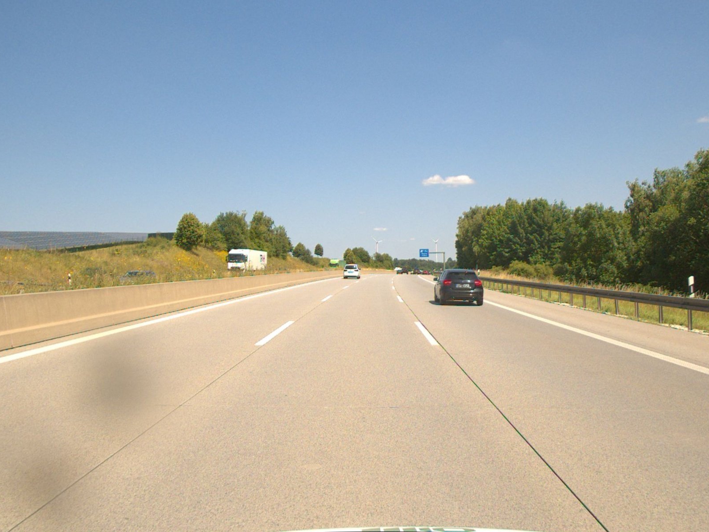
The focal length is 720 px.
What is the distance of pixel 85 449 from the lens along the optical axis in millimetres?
6017

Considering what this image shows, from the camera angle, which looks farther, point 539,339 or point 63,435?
point 539,339

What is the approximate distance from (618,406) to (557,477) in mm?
3068

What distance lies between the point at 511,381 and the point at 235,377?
3759 mm

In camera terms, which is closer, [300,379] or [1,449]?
[1,449]

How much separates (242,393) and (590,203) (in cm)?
4752

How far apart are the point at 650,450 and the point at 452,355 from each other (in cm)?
647

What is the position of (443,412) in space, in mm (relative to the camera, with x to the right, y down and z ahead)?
(939, 1475, 7551)

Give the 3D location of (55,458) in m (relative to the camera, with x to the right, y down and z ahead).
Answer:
(-2.37, 1.46, 5.77)

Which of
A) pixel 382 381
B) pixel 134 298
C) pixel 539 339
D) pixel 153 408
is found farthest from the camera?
pixel 134 298

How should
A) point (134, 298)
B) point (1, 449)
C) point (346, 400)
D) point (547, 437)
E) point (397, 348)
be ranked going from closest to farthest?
point (1, 449), point (547, 437), point (346, 400), point (397, 348), point (134, 298)

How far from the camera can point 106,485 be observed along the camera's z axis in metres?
4.96

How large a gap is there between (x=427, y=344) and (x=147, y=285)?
33.9 feet

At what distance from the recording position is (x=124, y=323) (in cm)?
1848

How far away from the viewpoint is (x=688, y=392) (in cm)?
888

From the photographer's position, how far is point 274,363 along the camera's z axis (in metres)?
11.2

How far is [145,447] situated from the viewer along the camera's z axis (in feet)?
20.0

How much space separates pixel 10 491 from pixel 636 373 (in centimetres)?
852

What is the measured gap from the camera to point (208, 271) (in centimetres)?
3175

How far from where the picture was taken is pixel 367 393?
8.67 metres

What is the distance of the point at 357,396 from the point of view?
333 inches

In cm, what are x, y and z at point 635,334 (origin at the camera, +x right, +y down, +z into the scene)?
(662, 154, 1665)
